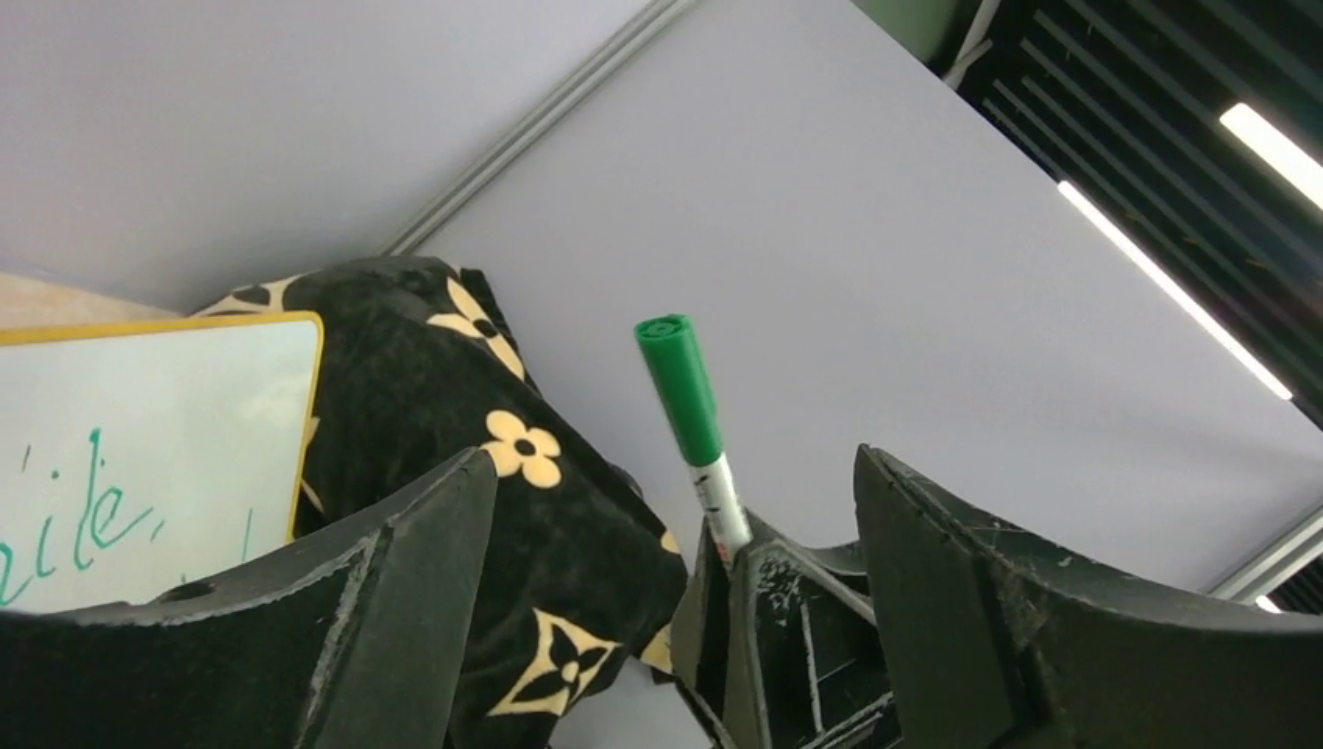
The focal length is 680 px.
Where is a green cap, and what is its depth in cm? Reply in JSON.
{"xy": [668, 342], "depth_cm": 14.3}
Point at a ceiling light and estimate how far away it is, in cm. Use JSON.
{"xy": [1252, 128], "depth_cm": 191.3}
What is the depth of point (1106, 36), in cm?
209.4
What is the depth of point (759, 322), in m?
0.903
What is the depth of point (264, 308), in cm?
71.9
